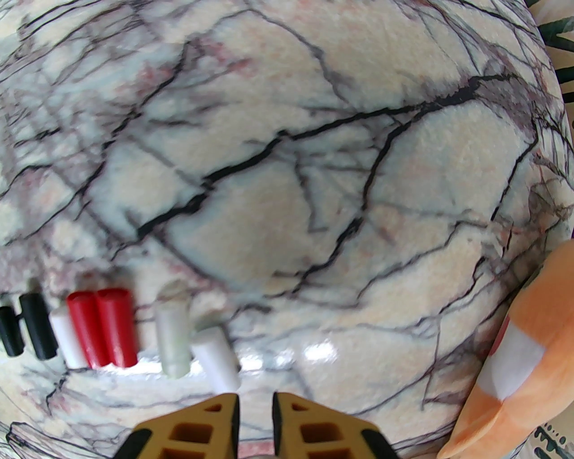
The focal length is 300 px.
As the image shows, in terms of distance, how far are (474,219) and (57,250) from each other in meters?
0.223

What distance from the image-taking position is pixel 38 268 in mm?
130

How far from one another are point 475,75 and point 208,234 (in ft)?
0.583

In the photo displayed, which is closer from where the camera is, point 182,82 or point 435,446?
point 182,82

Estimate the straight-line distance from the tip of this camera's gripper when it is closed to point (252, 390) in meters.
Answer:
0.062

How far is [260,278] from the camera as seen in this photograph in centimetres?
13.4

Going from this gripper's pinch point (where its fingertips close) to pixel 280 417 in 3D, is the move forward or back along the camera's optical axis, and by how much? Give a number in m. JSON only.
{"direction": "back", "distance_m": 0.021}

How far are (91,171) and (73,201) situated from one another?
0.017 meters

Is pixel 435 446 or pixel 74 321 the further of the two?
pixel 435 446

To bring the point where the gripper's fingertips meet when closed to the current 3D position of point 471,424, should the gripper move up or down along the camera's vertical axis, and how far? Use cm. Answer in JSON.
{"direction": "down", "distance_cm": 6.3}

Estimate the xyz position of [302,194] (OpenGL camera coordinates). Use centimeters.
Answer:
(1.8, 1.6, -12.9)

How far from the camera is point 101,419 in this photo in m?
0.145

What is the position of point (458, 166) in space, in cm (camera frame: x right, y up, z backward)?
(10.5, 3.5, -12.9)

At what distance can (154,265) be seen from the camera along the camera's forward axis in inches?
5.17

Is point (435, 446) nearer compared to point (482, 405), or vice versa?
point (482, 405)

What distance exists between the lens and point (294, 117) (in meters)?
0.124

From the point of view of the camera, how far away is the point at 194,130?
4.86 inches

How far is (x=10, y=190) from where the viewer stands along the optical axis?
12.3cm

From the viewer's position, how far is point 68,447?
150 mm

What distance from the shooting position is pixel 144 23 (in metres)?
0.114

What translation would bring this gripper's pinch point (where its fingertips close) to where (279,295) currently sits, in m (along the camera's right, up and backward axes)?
(0.007, 0.020, -0.045)

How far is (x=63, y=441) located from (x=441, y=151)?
0.324 metres

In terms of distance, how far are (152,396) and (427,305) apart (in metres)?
0.158

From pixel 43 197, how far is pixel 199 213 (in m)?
0.087

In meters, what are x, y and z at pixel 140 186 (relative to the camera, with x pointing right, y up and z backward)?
(-0.053, 0.020, -0.126)
